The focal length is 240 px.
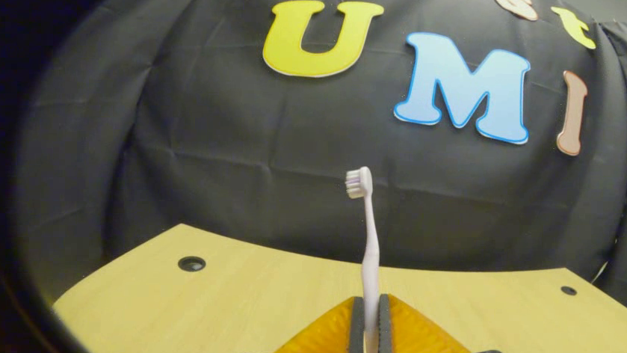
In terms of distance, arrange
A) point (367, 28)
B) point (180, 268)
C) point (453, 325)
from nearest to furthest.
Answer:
point (453, 325) → point (180, 268) → point (367, 28)

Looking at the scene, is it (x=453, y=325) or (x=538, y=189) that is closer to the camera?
(x=453, y=325)

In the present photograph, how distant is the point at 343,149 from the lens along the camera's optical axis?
0.509m

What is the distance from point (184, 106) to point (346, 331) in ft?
2.320

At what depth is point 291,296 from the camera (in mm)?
342

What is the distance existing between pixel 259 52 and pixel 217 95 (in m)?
0.164

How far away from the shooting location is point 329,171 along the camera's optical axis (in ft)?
1.693

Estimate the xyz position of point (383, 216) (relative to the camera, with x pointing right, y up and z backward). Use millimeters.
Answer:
(151, -99, -496)

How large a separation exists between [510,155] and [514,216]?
0.179 m

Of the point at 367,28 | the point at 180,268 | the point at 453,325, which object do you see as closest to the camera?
the point at 453,325

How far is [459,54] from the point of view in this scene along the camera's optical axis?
1.442 feet

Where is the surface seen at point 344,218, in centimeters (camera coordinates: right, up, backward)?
(6.7, -10.5, -51.2)

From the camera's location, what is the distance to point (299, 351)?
0.067m

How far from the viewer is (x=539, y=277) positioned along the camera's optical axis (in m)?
0.335

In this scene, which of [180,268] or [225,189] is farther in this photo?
[225,189]

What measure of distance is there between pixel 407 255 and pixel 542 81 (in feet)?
2.228

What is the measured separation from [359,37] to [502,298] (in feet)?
2.400

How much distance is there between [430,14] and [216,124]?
0.650 m

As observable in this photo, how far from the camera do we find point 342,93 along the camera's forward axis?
0.507 metres

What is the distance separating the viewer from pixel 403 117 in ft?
1.579

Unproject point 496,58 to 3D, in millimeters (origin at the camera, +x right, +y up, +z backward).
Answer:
(447, 370, -414)

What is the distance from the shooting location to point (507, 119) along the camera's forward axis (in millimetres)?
422
